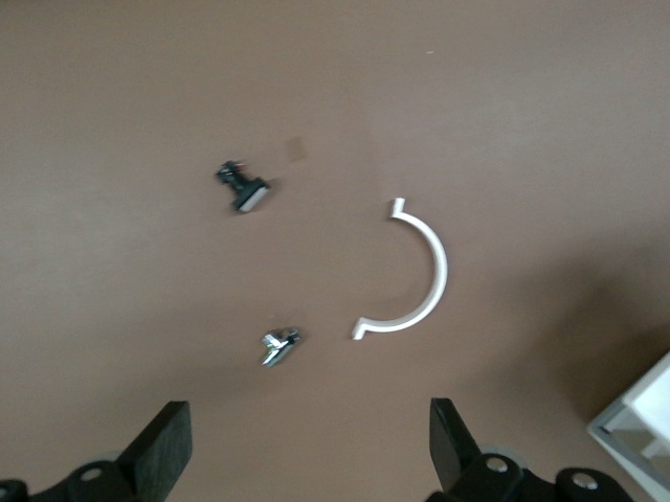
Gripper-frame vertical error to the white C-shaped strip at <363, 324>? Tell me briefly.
You'd move 2.5 inches down.
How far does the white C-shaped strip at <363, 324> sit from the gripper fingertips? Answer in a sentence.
Measured at the fingertips, my distance to the white C-shaped strip at <363, 324> is 15.2 inches.
